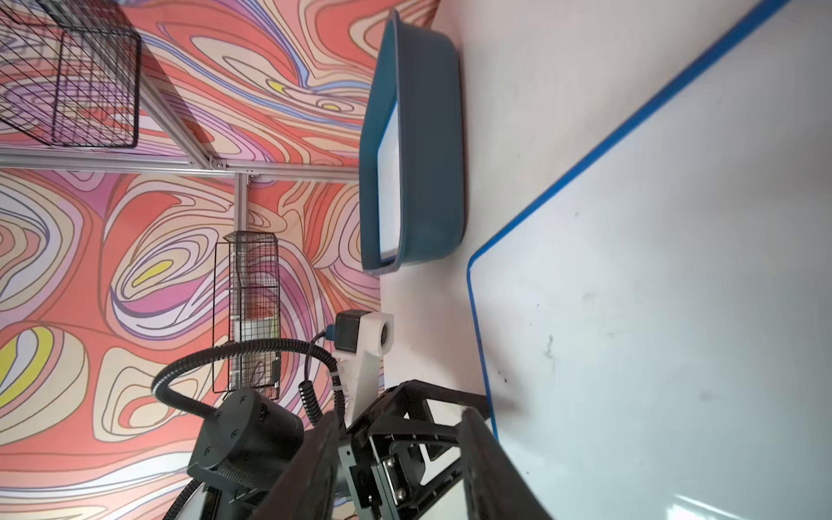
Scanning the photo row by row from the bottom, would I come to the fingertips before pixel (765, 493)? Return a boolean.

false

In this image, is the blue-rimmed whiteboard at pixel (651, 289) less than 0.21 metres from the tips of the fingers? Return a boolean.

true

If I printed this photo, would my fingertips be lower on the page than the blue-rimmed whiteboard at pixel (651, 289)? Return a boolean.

true

